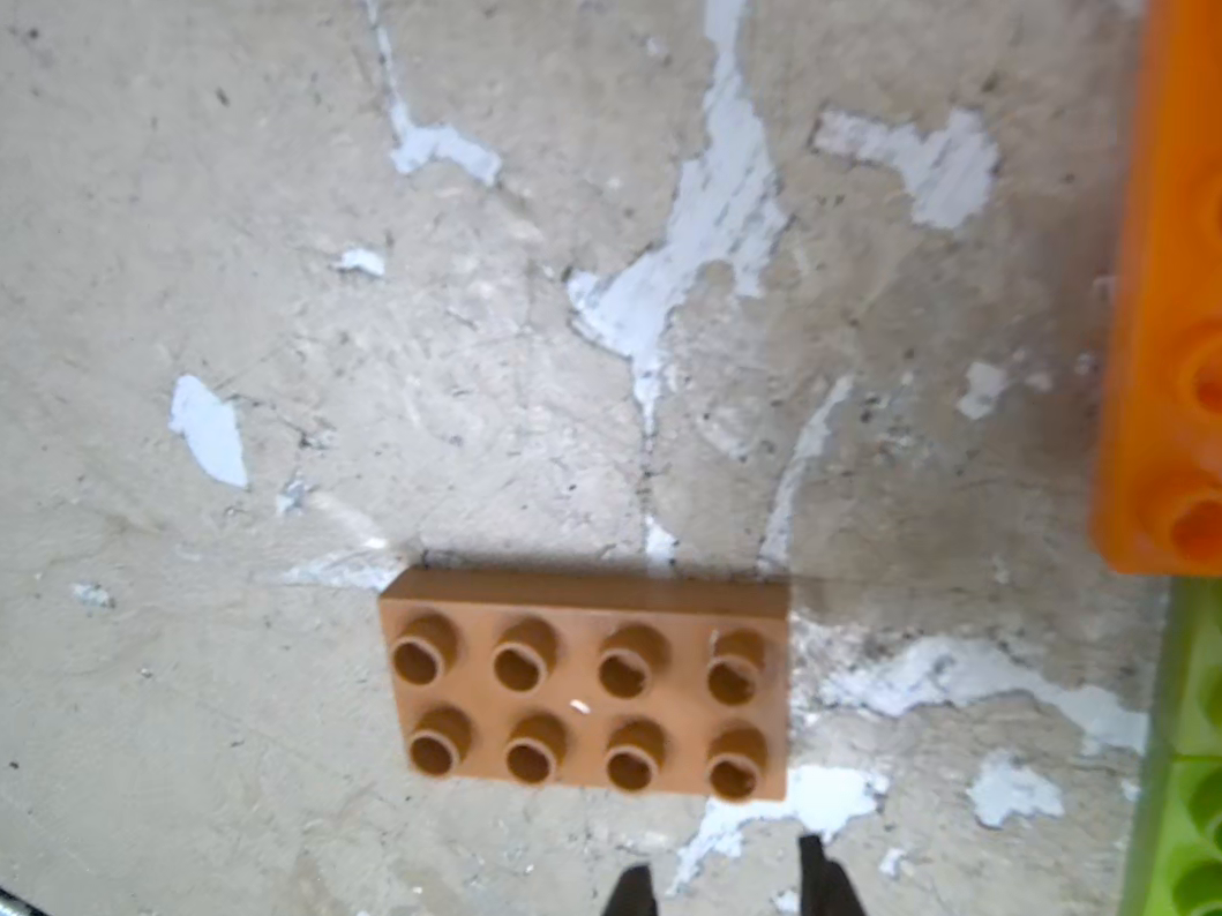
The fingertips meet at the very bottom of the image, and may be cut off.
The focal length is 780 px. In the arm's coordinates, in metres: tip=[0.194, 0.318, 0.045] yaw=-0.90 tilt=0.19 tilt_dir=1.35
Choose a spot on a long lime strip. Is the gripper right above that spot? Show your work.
Long lime strip: at (1215, 856)
Where the gripper would land: (749, 764)
Offset right in the picture ≈ 0.068 m
Offset up in the picture ≈ -0.006 m
Picture right, in the arm's axes = (cos(yaw), sin(yaw)) = (cos(-0.90), sin(-0.90)) = (0.622, -0.783)
Picture up, in the arm's axes = (-sin(yaw), cos(yaw)) = (0.783, 0.622)
Move = offset right × picture right + offset up × picture up = 0.068 × (0.622, -0.783) + (-0.006) × (0.783, 0.622) = (0.038, -0.057) m
New position = tip + move = (0.194, 0.318) + (0.038, -0.057) = (0.232, 0.261) m
Distance to move = √(0.038² + (-0.057)²) = 0.069 m
Lined up (within 0.02 m)? 0.069 ≥ 0.02, so no
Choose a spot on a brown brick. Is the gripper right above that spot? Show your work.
Brown brick: at (586, 692)
Where the gripper would land: (749, 764)
Offset right in the picture ≈ -0.026 m
Offset up in the picture ≈ 0.009 m
Picture right, in the arm's axes = (cos(yaw), sin(yaw)) = (cos(-0.90), sin(-0.90)) = (0.622, -0.783)
Picture up, in the arm's axes = (-sin(yaw), cos(yaw)) = (0.783, 0.622)
Move = offset right × picture right + offset up × picture up = -0.026 × (0.622, -0.783) + 0.009 × (0.783, 0.622) = (-0.009, 0.026) m
New position = tip + move = (0.194, 0.318) + (-0.009, 0.026) = (0.185, 0.344) m
Distance to move = √((-0.009)² + 0.026²) = 0.028 m
Lined up (within 0.02 m)? 0.028 ≥ 0.02, so no
